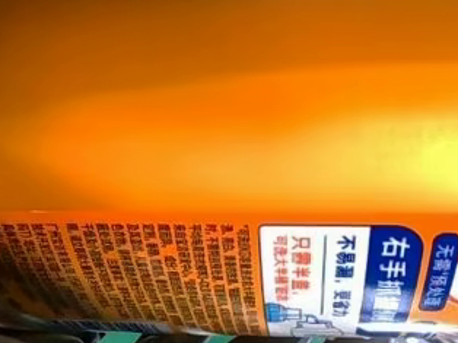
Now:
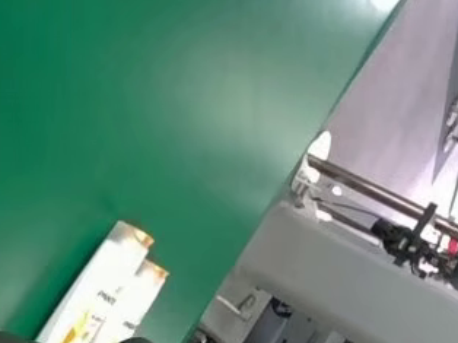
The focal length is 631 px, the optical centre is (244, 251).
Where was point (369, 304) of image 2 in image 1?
out of view
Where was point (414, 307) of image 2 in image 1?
out of view
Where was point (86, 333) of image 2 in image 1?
out of view
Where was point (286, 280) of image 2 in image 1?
out of view
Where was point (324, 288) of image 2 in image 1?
out of view
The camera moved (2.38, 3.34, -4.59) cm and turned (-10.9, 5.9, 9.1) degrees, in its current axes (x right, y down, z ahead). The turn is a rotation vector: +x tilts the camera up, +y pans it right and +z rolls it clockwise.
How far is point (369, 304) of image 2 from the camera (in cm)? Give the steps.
Match in image 1: out of view, so can't triangulate
Depth by eye ≈ 121.3 cm
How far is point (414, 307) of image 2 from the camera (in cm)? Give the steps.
Match in image 1: out of view, so can't triangulate
Depth by eye ≈ 118.4 cm
